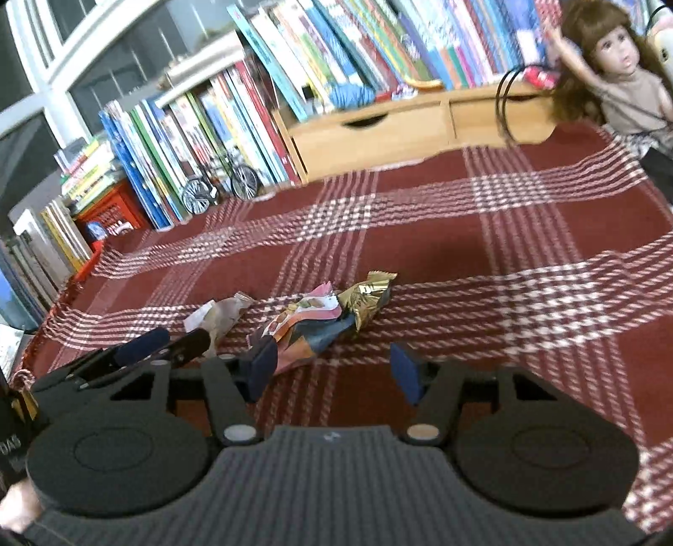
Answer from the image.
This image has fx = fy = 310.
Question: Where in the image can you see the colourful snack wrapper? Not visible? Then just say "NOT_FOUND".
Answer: column 324, row 324

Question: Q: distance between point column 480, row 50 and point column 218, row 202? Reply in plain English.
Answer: A string stretched from point column 480, row 50 to point column 218, row 202 would measure 20 inches.

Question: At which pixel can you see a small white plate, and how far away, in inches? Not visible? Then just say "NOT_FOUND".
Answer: NOT_FOUND

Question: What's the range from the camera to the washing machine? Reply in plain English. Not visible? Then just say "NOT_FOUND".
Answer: NOT_FOUND

